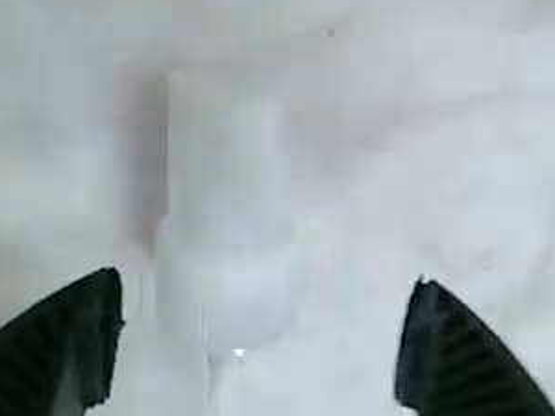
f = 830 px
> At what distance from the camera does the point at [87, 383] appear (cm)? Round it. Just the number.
12
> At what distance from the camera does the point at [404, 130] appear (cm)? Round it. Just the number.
14
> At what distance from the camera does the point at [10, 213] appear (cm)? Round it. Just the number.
14
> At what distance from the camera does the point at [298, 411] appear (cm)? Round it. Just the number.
16
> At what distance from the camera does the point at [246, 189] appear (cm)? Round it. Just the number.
14
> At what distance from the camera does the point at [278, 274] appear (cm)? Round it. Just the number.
14
